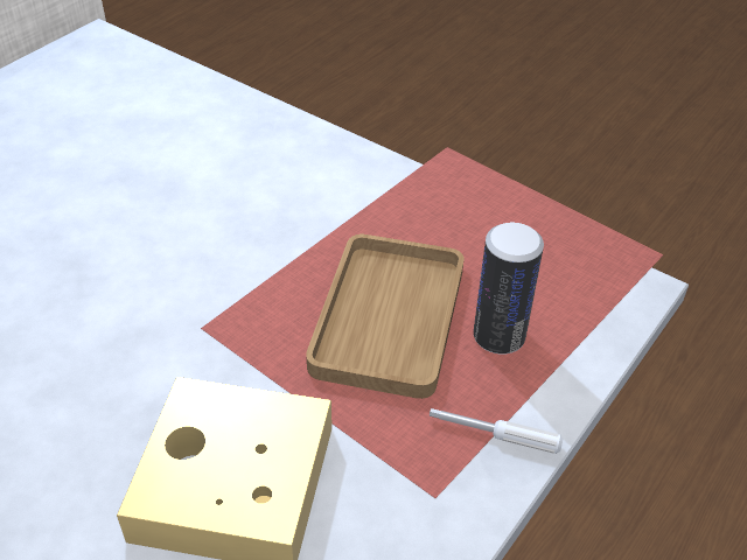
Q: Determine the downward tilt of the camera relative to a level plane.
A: 44°
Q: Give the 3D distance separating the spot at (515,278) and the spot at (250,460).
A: 286 millimeters
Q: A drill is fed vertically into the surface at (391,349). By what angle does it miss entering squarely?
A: 0°
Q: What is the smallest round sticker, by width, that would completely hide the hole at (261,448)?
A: 10 millimeters
